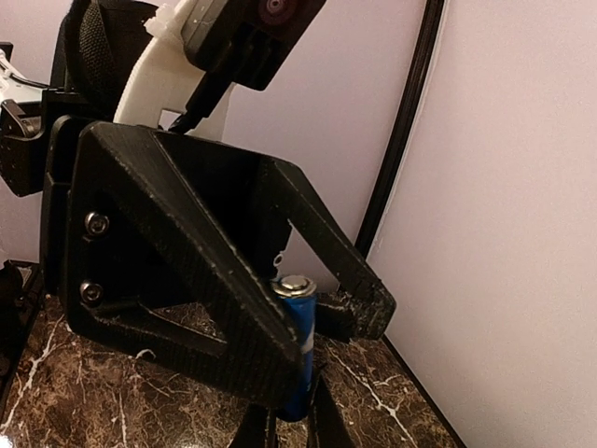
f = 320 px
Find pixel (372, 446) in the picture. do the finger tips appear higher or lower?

higher

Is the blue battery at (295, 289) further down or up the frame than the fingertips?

up

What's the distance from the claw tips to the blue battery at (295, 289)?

45 millimetres

